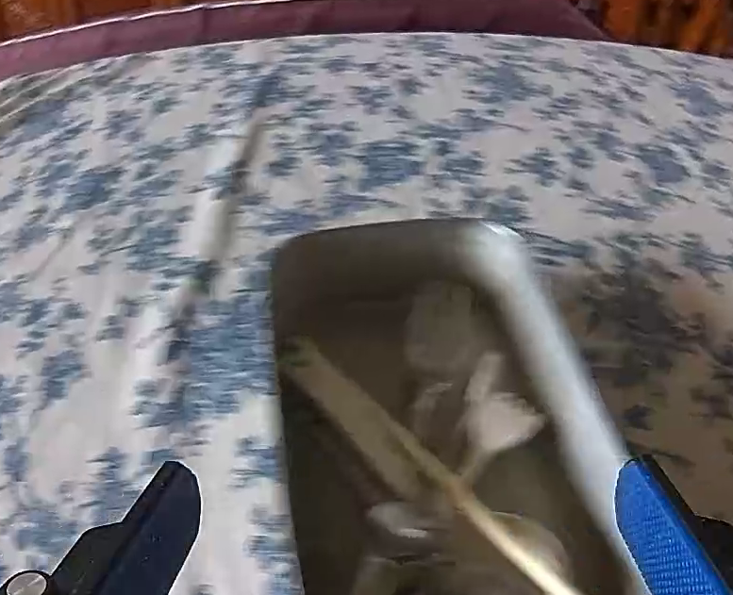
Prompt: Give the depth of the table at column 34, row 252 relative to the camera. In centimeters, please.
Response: 35.8 centimeters, roughly.

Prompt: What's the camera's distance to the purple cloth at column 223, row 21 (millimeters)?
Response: Its depth is about 995 millimeters.

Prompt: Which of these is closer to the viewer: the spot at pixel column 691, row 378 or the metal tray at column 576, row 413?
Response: The metal tray at column 576, row 413, I think.

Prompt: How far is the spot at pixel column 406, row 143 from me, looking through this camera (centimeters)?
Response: Depth: 44.0 centimeters.

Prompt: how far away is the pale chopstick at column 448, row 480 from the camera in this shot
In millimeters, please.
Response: 217 millimeters or so.

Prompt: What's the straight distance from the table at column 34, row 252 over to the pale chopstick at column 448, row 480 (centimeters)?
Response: It's about 31.7 centimeters.

